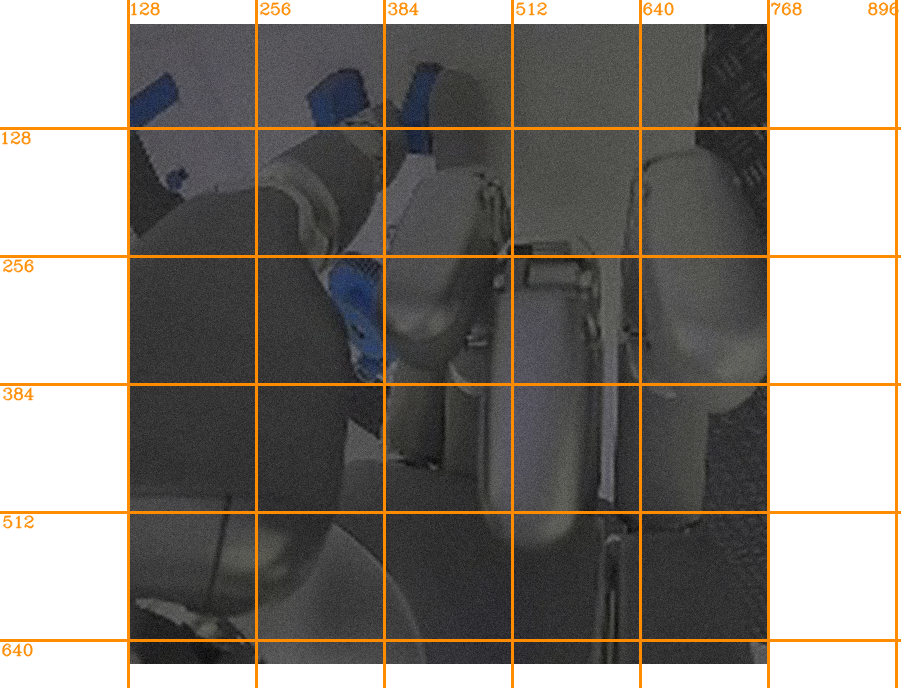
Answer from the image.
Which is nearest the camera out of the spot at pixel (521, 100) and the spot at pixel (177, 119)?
spot at pixel (521, 100)

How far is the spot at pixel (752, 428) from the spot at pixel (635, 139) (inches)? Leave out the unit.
5.1

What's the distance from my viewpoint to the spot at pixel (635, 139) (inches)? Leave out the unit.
4.4

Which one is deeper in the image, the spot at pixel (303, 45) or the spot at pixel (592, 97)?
spot at pixel (303, 45)

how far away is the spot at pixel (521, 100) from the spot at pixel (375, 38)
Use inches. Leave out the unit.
2.0

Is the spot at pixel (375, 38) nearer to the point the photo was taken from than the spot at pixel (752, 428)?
yes

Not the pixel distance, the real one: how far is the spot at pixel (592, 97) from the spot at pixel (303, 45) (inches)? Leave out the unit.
4.3

